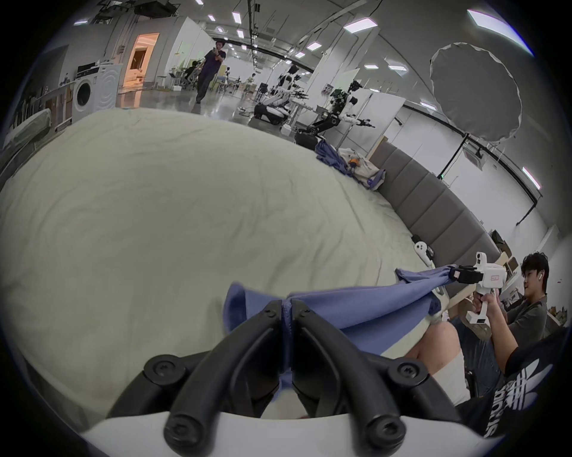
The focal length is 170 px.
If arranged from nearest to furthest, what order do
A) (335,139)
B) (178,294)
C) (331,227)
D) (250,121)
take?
(178,294) < (331,227) < (250,121) < (335,139)

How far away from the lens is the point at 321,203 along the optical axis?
0.518m

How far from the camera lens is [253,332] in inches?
2.85

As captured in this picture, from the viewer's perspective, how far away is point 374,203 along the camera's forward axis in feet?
2.710

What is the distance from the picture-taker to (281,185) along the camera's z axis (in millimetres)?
488

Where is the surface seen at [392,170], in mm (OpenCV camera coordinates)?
(724, -399, 961)

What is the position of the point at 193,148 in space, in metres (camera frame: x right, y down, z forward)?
(-0.288, -0.251, 0.437)

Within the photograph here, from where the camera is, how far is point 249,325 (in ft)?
0.257

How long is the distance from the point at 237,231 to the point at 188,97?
5.390 m

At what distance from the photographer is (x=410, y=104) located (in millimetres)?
5143

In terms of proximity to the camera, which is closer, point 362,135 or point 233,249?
point 233,249

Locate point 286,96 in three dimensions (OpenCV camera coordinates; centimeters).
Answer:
(1.2, -309.3, 315.4)

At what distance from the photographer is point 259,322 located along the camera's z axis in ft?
0.268

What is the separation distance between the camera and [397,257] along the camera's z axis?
52.0cm

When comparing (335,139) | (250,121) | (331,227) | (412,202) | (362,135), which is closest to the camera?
(331,227)

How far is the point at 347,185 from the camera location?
81.2cm

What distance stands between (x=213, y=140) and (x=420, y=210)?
109.4 centimetres

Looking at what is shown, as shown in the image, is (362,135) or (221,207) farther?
(362,135)

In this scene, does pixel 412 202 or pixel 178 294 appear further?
pixel 412 202

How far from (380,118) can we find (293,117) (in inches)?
93.01

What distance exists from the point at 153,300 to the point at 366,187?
3.703ft

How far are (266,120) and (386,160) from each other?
132.83 inches

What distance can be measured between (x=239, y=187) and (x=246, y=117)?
3.782m
